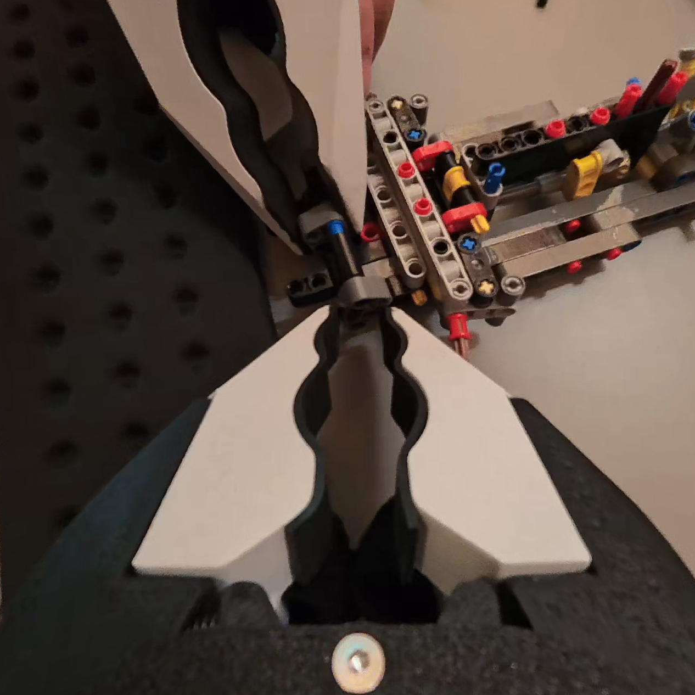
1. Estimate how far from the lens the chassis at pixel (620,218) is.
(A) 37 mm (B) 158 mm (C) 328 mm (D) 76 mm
(B)
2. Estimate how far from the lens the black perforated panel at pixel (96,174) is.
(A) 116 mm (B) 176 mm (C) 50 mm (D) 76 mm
(B)
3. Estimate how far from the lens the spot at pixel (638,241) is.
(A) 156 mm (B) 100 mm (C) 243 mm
(A)
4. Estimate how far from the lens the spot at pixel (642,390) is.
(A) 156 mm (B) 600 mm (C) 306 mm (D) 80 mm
(A)
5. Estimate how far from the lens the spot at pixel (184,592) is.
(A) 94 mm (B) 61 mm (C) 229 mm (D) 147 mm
(B)
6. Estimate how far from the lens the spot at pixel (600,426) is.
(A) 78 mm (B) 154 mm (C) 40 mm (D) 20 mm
(B)
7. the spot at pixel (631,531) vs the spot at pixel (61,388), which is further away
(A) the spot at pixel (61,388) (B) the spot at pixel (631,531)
(A)
